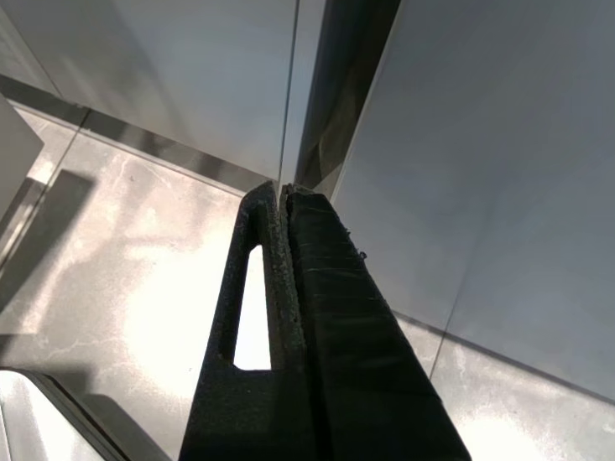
Which object, the point at (208, 4) or the point at (43, 28), has more distance to the camera?
=> The point at (43, 28).
Give me the depth of the point at (420, 85).
=> About 26.8 centimetres.
What's the z-distance of the point at (349, 14) from the camera?
=> About 40.4 centimetres.
